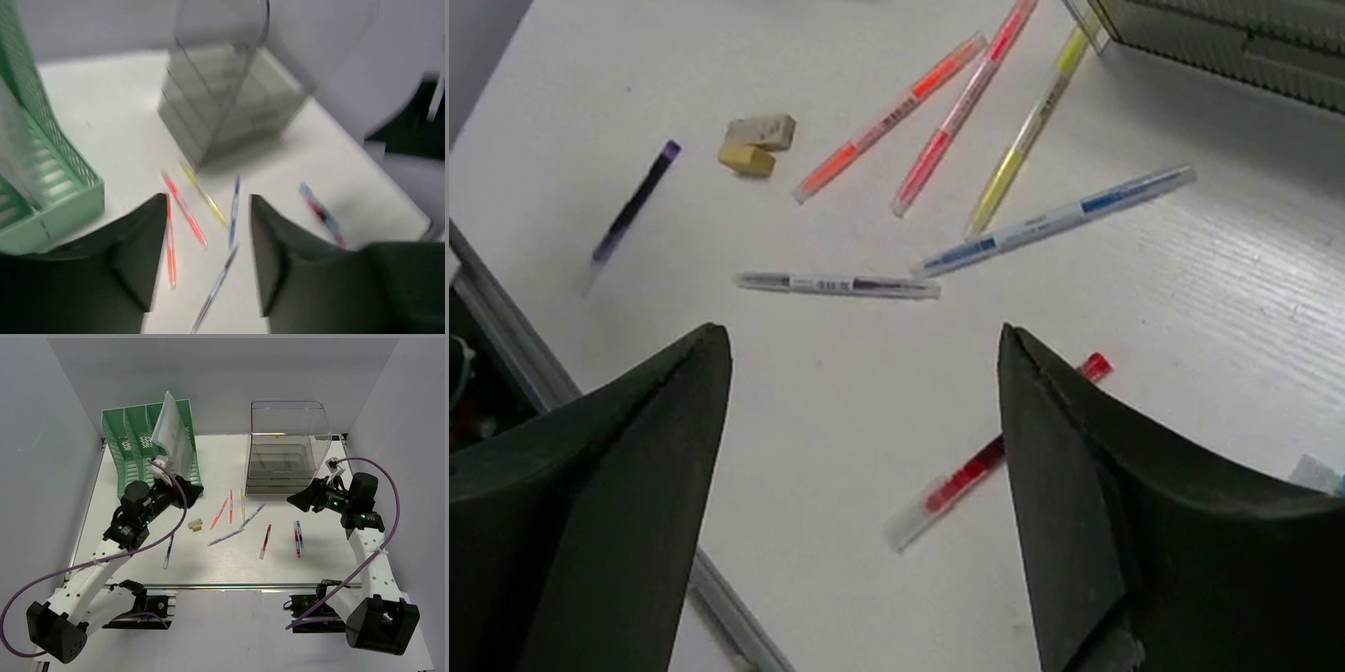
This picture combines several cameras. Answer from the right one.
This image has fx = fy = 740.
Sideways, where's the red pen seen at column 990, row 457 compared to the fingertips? 0.051 metres to the right
